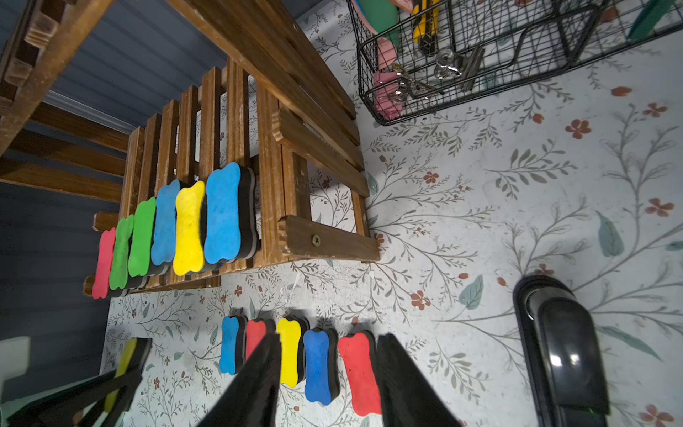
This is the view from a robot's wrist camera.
Is the gap between the fingertips and the red eraser at (356, 346) smaller than 0.09 meters?
=> no
From the fingertips, how far forward (along the gripper axis) is the yellow eraser at (188, 261)?
=> 0.091 meters
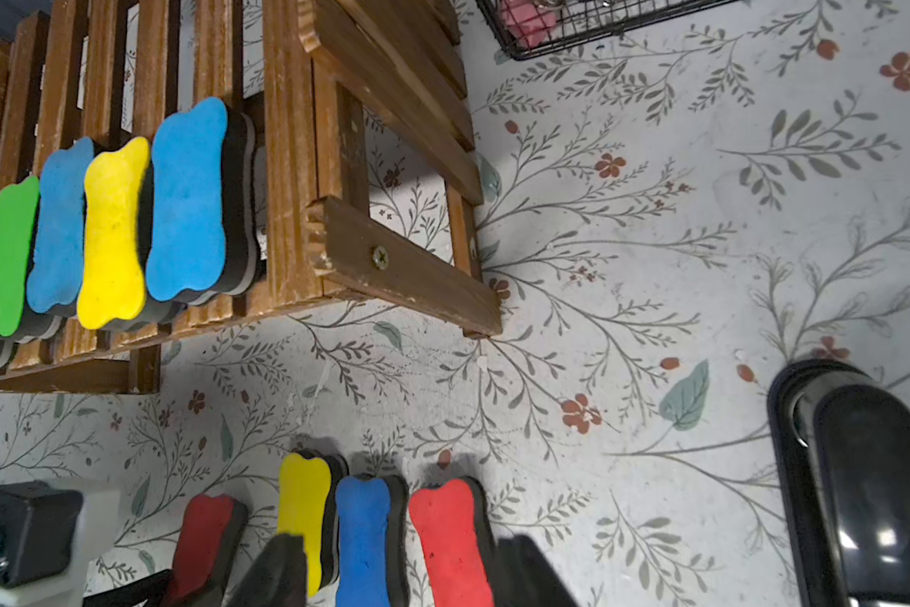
Is the gap between the fingertips and the blue eraser at (368, 498) smaller than 0.5 meters?
=> yes
From the fingertips, how far forward (along the gripper axis) is the yellow eraser at (112, 296)?
=> 0.112 meters
